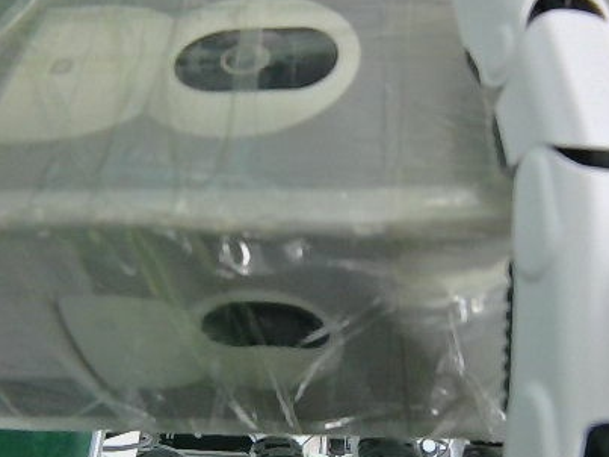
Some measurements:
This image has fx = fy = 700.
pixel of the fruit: not in the image
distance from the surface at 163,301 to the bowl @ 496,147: not in frame
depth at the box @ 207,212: 17.6 cm
